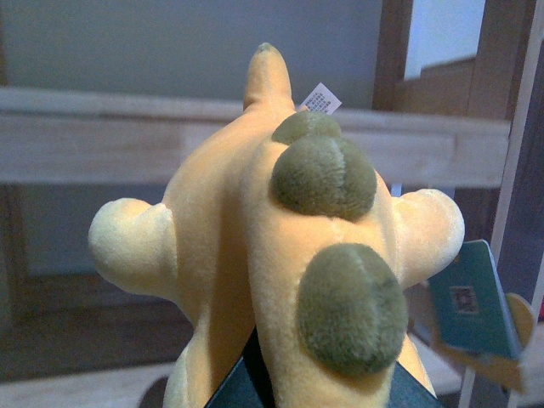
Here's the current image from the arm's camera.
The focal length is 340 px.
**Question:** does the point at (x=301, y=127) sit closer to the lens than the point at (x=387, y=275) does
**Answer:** No

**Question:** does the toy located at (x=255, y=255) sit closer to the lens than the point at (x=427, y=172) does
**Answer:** Yes

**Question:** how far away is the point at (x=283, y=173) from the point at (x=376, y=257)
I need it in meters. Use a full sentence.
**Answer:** From the point at (x=376, y=257) to the point at (x=283, y=173) it is 0.024 meters.

